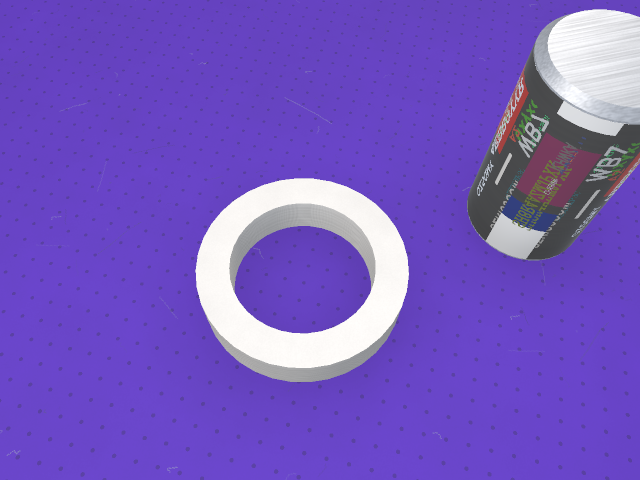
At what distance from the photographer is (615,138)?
222 millimetres

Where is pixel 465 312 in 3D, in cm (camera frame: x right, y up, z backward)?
(7.9, -4.0, -30.0)

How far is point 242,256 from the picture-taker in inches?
12.27

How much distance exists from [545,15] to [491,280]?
241 mm

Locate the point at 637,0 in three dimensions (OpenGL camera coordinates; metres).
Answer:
(0.252, 0.190, -0.437)

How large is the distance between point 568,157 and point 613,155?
17 mm

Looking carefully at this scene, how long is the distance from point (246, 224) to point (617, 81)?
0.185 meters

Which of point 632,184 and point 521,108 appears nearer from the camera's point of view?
point 521,108

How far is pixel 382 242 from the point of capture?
293 mm

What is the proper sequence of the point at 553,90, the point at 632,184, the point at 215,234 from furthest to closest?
1. the point at 632,184
2. the point at 215,234
3. the point at 553,90

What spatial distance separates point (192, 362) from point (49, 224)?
0.124 m

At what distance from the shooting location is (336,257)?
315 mm

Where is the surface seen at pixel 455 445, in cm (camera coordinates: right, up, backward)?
(6.5, -9.9, -26.5)

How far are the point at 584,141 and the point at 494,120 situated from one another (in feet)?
0.487

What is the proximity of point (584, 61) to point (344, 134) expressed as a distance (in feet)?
0.542

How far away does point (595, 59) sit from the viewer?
22.5 cm

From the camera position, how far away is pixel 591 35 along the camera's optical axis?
9.15 inches

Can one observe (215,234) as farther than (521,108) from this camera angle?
Yes

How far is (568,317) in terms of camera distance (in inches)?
11.79

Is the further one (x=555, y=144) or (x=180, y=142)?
(x=180, y=142)

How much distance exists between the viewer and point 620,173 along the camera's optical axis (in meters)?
0.245

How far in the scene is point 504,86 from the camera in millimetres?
386

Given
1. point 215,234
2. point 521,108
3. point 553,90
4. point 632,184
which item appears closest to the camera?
point 553,90
